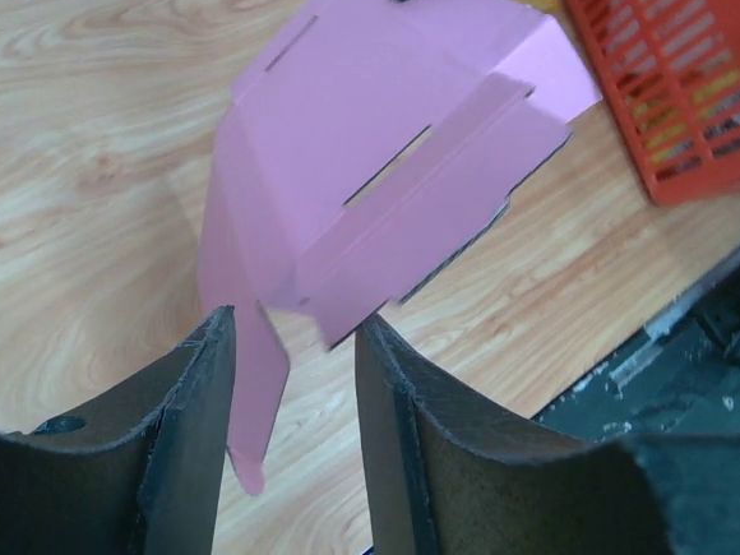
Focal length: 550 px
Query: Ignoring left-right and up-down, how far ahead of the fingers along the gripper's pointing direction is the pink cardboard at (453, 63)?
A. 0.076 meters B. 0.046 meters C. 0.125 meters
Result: A.
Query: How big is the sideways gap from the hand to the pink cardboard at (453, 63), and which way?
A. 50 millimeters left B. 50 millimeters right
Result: B.
